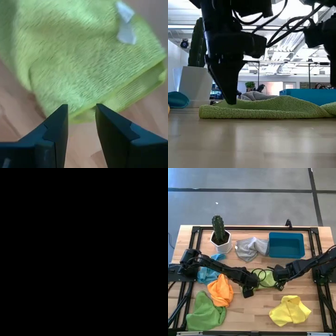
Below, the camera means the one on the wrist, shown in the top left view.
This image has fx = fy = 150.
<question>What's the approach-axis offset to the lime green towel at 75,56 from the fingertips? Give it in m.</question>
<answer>around 0.074 m</answer>
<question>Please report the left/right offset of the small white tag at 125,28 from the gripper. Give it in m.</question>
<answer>right: 0.051 m</answer>
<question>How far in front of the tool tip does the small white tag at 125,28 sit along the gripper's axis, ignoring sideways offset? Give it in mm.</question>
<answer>around 76 mm</answer>
